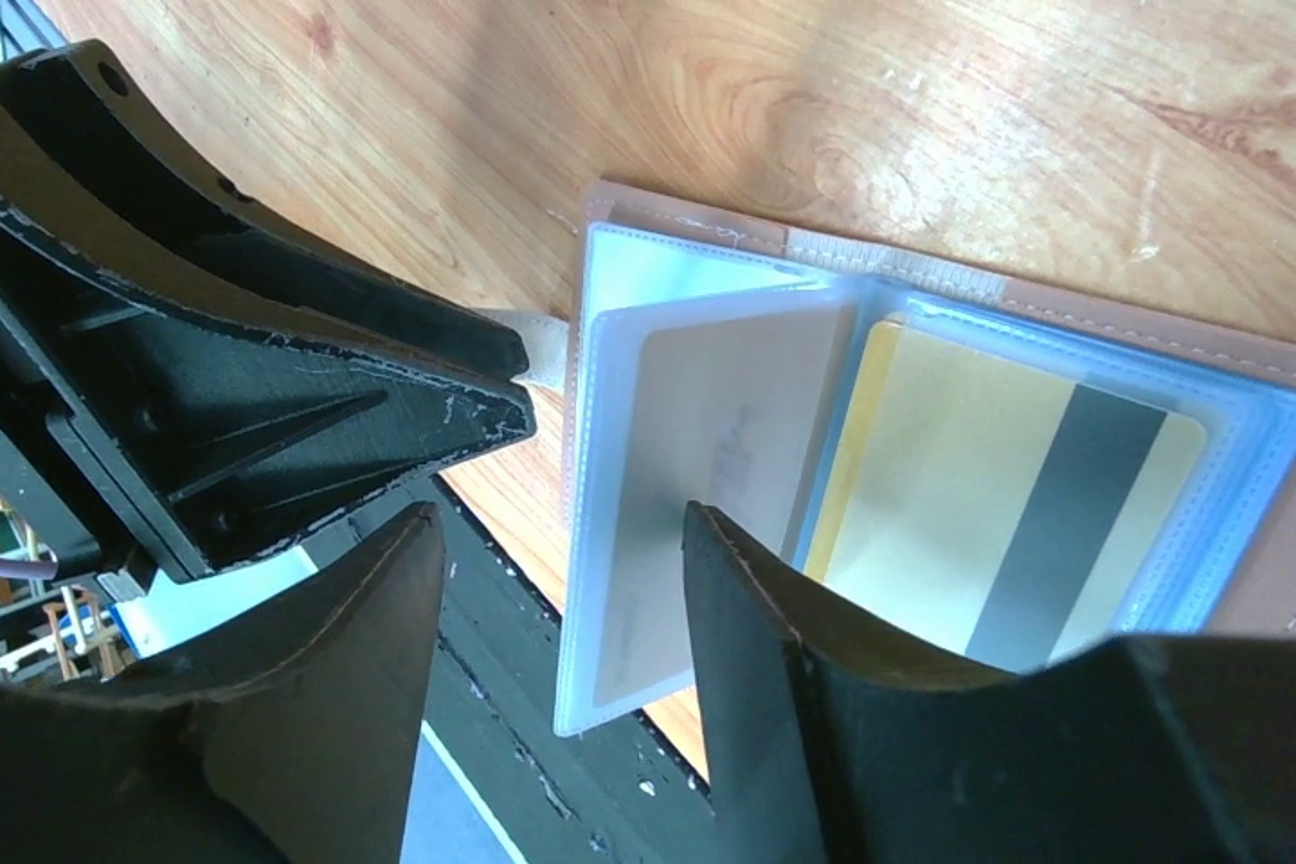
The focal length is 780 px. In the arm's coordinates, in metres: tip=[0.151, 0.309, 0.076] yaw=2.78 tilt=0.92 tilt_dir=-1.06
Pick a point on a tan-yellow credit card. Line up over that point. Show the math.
Tan-yellow credit card: pixel (1005, 472)
Going straight down, the gripper lands at: (723, 438)
Gap right in the picture ≈ 0.066 m
Gap up in the picture ≈ 0.013 m (as if seen from straight overhead; perspective puts the point's pixel below the landing spot)
Picture right, in the arm's axes = (cos(yaw), sin(yaw)) = (cos(2.78), sin(2.78)) = (-0.935, 0.354)
Picture up, in the arm's axes = (-sin(yaw), cos(yaw)) = (-0.354, -0.935)
Move = gap right * picture right + gap up * picture up = 0.066 * (-0.935, 0.354) + 0.013 * (-0.354, -0.935) = (-0.066, 0.011) m
Goal = tip + move = (0.151, 0.309) + (-0.066, 0.011) = (0.085, 0.320) m
Distance to move = sqrt((-0.066)^2 + 0.011^2) = 0.067 m
Lined up before the move (within 0.02 m)? 0.067 >= 0.02, so no
